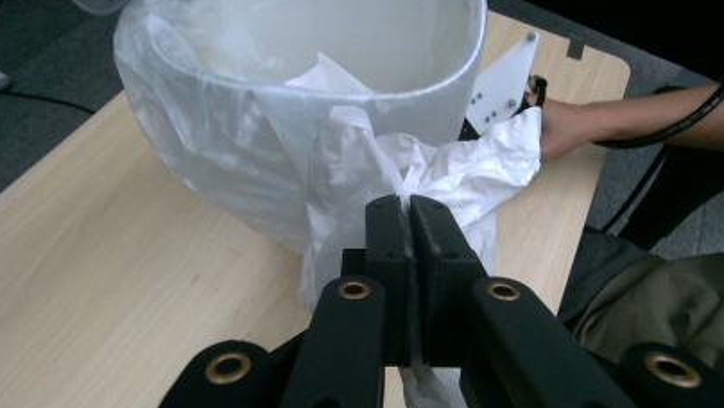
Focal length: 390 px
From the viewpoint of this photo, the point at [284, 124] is 21 centimeters away.
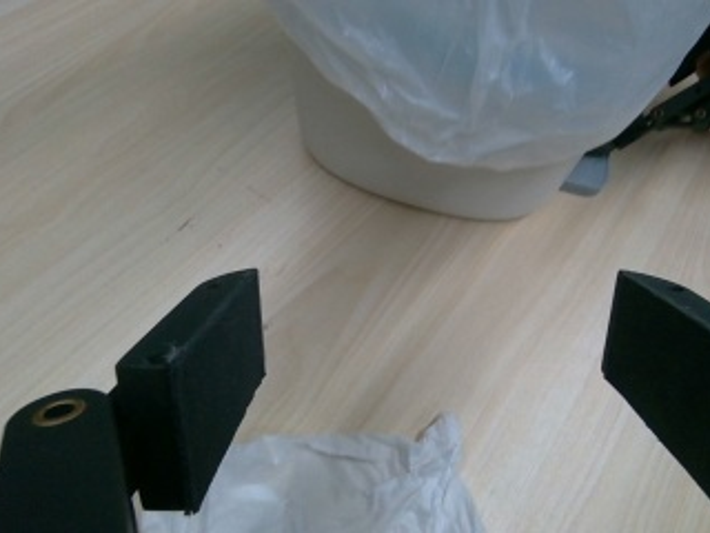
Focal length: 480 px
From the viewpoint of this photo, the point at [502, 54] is 15 centimeters away.
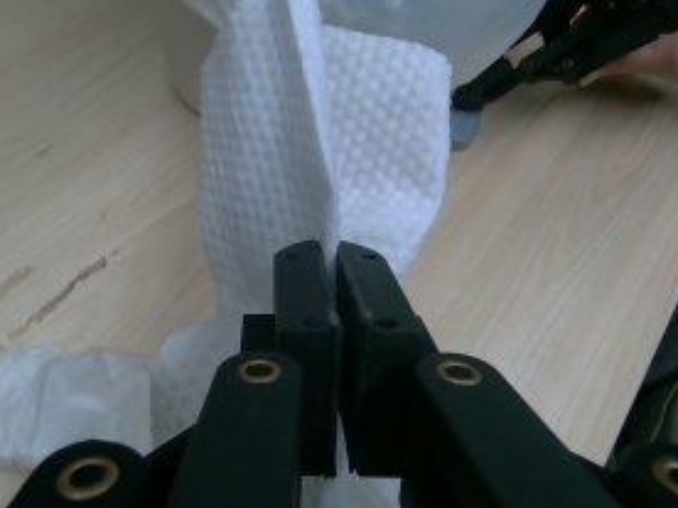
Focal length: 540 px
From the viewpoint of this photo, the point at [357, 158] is 16 centimeters away.
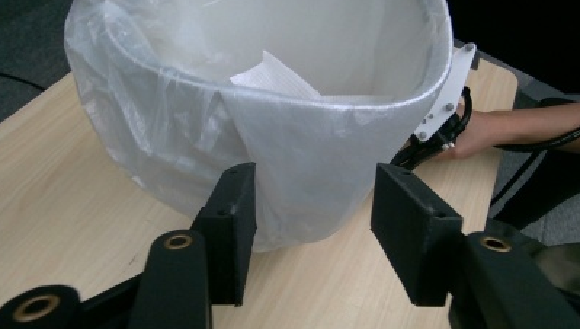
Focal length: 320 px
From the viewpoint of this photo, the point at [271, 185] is 18 centimeters away.
